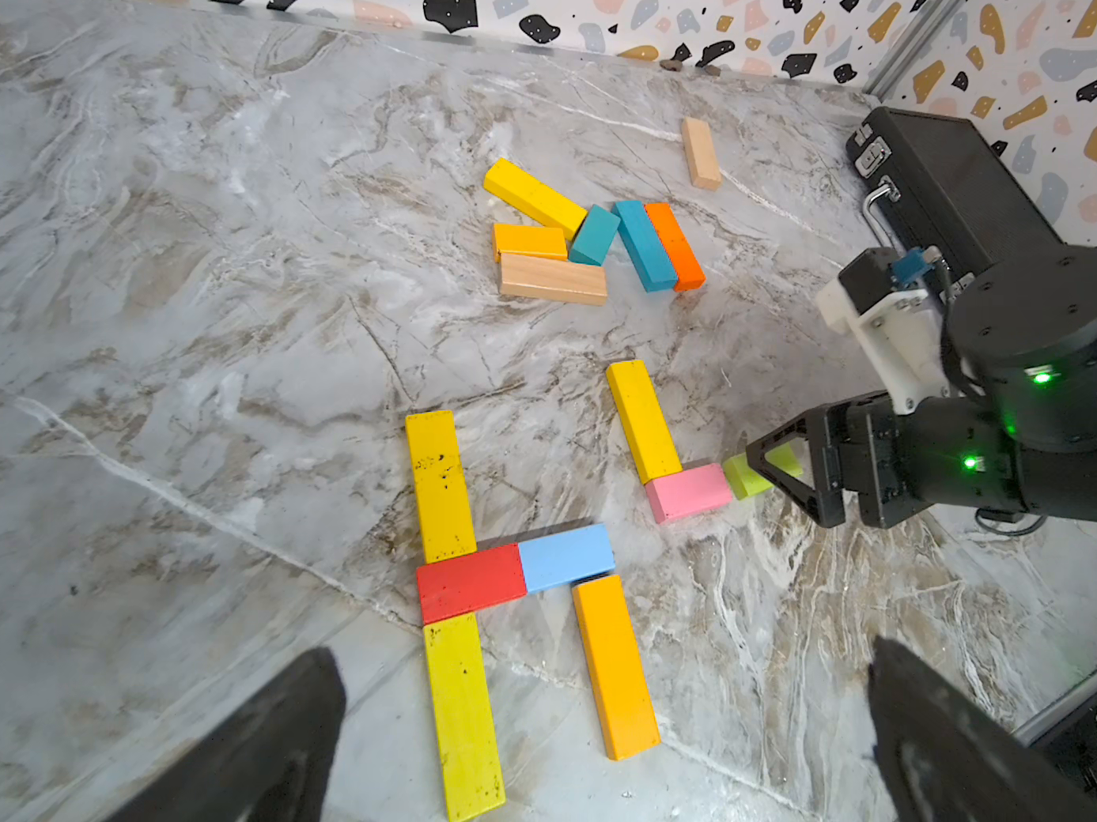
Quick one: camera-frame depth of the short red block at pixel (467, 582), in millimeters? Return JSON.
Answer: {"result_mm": 311}
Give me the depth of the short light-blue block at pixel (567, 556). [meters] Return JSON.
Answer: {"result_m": 0.336}
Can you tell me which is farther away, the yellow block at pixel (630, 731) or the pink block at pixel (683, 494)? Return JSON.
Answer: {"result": "pink block"}
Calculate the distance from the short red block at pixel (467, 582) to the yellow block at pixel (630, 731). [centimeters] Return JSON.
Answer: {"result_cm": 12.3}
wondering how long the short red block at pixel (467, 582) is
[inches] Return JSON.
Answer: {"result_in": 2.3}
